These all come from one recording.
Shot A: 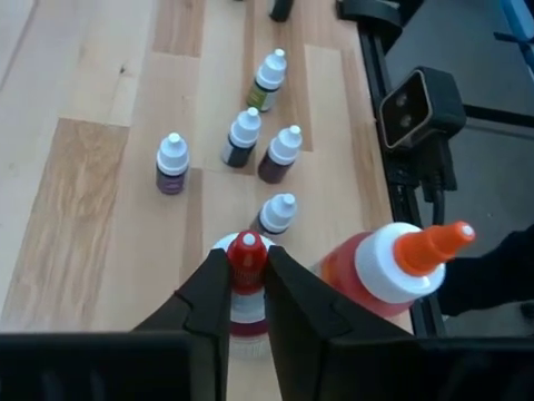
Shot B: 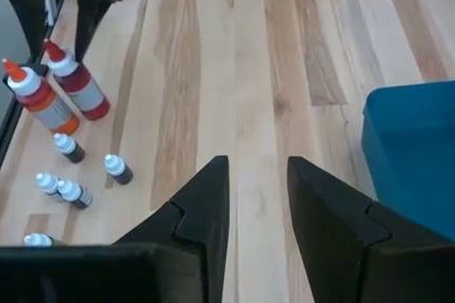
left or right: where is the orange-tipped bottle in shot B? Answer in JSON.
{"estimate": "left"}
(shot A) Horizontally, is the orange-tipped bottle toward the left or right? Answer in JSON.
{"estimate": "right"}
